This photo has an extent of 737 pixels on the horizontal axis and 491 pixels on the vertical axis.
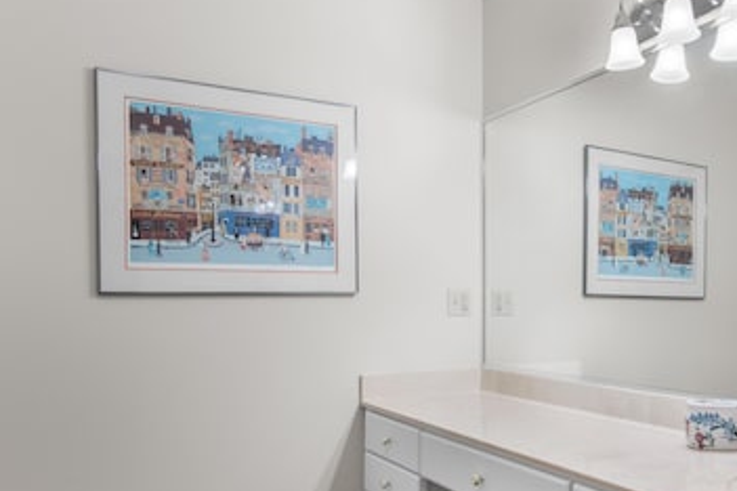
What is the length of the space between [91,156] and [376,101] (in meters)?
0.98

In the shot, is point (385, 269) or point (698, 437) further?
point (385, 269)

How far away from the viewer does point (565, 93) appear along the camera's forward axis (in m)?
2.46

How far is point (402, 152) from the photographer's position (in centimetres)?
274

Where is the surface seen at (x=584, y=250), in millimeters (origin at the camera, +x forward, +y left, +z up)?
(2362, -749, -16)

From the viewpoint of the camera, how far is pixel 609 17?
2.26 meters

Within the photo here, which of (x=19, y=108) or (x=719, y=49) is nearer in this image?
(x=719, y=49)

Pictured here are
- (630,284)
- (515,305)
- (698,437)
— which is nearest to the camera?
(698,437)

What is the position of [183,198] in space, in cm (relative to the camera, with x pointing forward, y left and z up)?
(238, 57, 14)

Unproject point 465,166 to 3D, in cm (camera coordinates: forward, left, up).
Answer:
(286, -40, 31)

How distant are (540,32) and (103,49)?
1.45 m

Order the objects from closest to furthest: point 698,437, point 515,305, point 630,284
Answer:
point 698,437 < point 630,284 < point 515,305

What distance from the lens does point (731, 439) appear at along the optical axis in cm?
158

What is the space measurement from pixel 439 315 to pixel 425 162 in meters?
0.60

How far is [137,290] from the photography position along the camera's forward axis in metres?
2.32

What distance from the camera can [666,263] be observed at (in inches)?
80.3

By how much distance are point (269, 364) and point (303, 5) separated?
1.26 metres

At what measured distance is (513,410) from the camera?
233cm

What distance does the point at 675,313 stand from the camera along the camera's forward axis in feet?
6.50

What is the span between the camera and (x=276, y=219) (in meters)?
2.49

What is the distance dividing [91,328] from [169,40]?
3.07ft

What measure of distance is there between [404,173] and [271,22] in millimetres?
682
